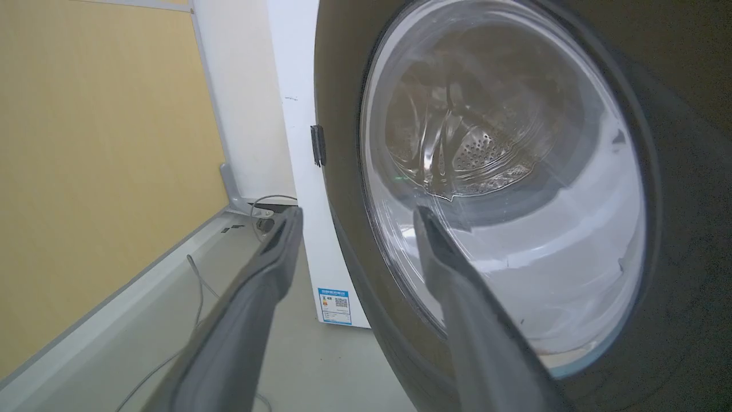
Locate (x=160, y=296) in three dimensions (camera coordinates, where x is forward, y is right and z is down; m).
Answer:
(0.825, -0.607, 0.292)

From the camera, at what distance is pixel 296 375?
23.20 inches

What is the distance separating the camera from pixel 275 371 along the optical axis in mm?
600

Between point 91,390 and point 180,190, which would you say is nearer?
point 91,390

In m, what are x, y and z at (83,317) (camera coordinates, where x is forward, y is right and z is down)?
(0.666, -0.699, 0.298)

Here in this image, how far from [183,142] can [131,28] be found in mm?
336

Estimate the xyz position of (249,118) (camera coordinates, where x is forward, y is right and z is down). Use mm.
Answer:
(1029, -417, -297)

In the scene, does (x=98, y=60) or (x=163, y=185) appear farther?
(x=163, y=185)

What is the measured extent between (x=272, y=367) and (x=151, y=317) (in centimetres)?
41.5

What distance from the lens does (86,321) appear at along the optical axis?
672 millimetres

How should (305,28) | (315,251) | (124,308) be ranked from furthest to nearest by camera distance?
(124,308), (315,251), (305,28)

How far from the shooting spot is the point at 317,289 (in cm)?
61.1

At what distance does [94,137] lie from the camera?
65.5 cm

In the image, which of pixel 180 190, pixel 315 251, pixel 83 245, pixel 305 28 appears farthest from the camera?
pixel 180 190

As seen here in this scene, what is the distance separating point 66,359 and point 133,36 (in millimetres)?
831

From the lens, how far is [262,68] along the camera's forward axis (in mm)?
933

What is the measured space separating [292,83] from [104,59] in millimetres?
602

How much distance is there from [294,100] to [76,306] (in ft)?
2.497

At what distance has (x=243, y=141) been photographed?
42.45 inches

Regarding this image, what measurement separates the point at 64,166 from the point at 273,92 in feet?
1.940

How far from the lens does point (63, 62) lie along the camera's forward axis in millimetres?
570

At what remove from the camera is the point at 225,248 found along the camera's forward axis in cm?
102.1
